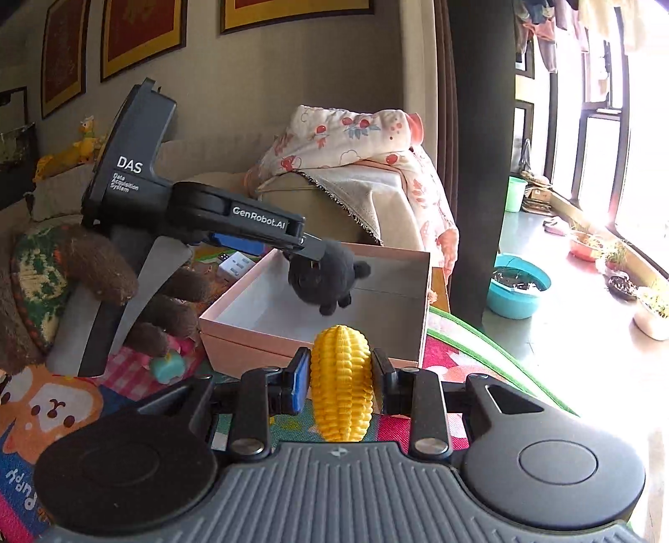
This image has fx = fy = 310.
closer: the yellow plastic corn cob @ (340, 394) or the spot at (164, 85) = yellow plastic corn cob @ (340, 394)
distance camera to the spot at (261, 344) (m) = 0.248
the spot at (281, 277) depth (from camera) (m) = 0.407
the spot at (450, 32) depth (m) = 0.607
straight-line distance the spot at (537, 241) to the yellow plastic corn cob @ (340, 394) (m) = 2.406
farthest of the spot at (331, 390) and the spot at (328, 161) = spot at (328, 161)
